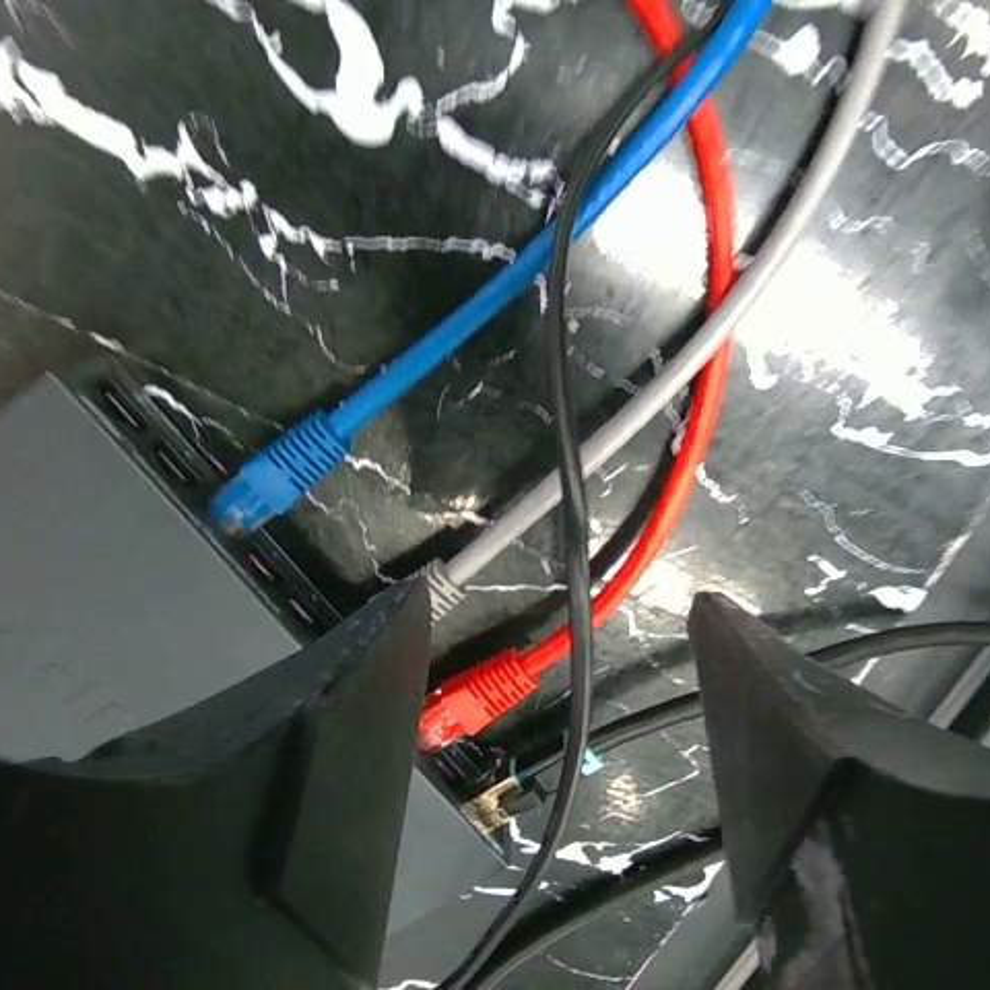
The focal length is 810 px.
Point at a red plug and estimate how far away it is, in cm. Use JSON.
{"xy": [483, 691], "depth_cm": 20.2}
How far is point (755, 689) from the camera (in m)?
0.106
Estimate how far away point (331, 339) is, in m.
0.184
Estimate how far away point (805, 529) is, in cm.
20.7
